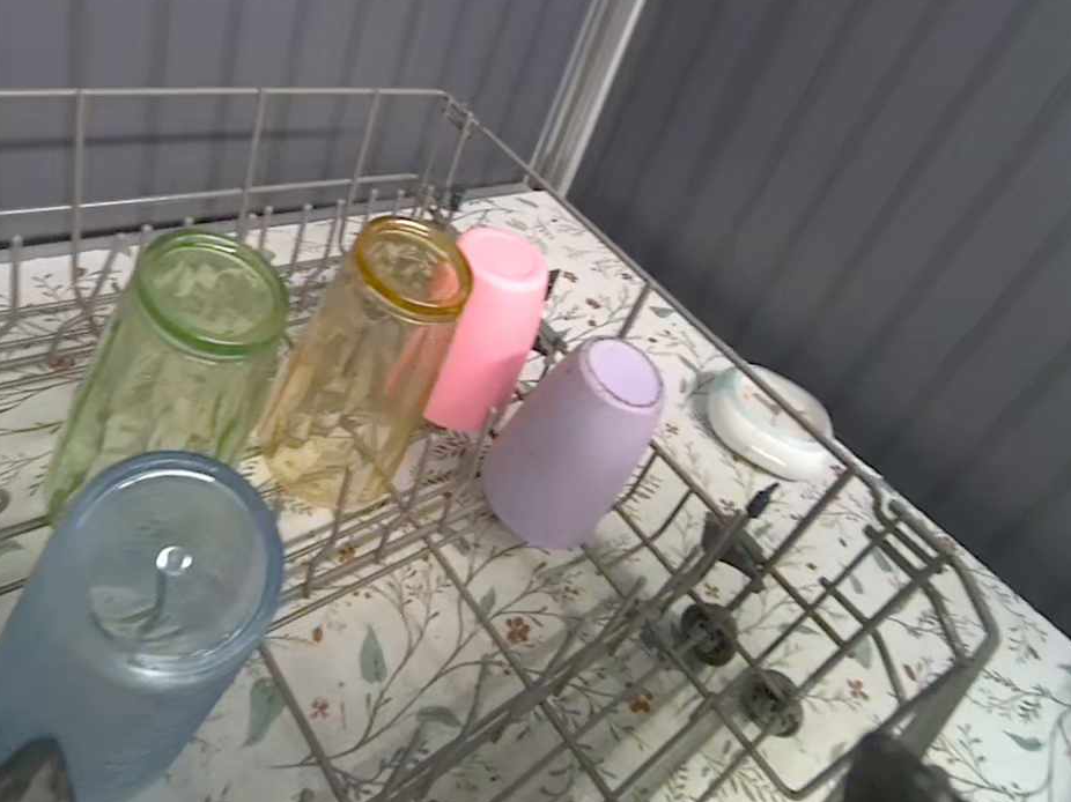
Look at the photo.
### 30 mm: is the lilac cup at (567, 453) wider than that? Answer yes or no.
Yes.

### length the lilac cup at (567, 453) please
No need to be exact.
I'd guess 120 mm.

